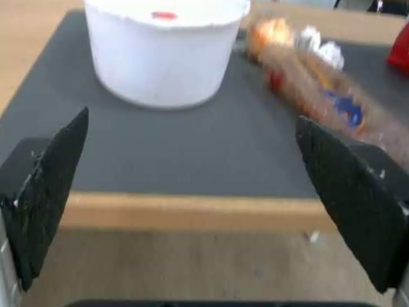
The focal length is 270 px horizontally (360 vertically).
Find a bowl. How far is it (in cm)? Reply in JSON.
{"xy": [163, 33], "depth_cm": 29.4}
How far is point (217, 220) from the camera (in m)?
0.264
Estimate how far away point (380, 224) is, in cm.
8.2
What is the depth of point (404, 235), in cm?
7.5
